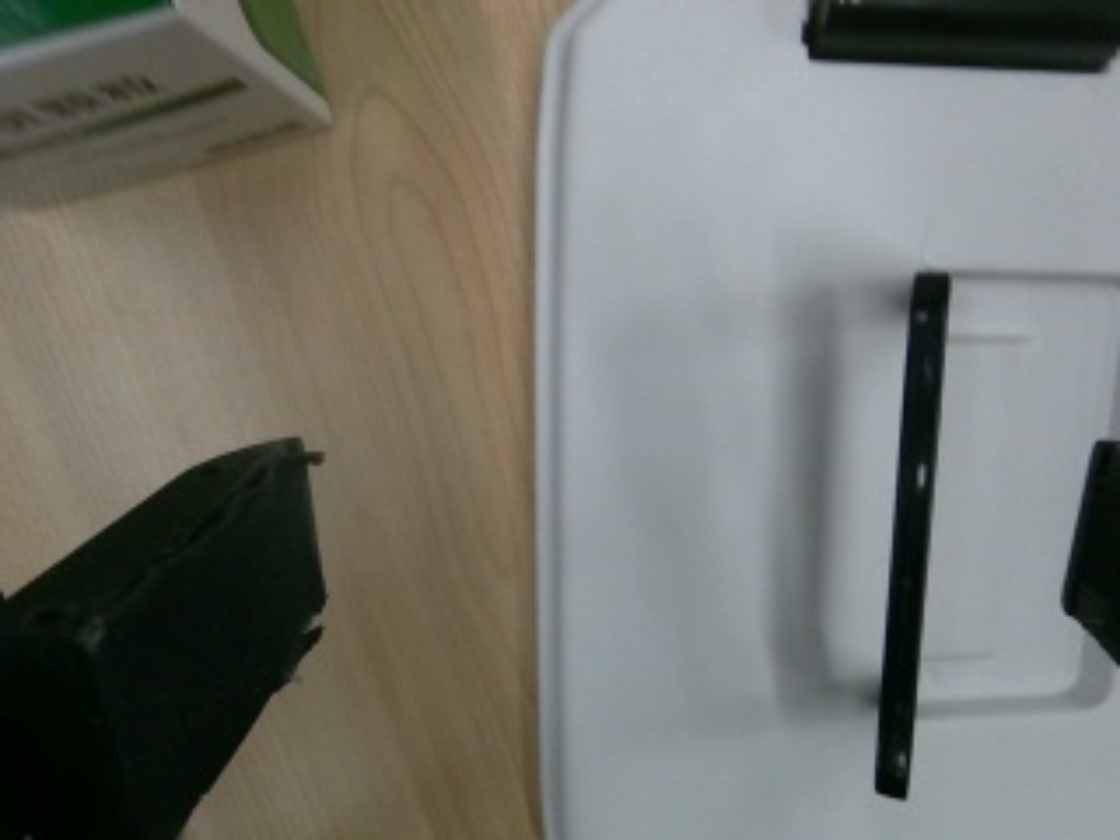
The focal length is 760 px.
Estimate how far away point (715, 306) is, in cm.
16.8
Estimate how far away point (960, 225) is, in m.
0.170
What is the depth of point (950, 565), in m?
0.186
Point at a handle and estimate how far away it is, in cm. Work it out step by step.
Location: (932, 285)
Edges: (891, 796), (932, 273)
Size in the image = sqrt((932 - 891)^2 + (796 - 273)^2) = 525 px
True size: about 10.1 cm
Distance = focal length * true size / size in the image = 760 * 10.1 / 525 = 14.6 cm
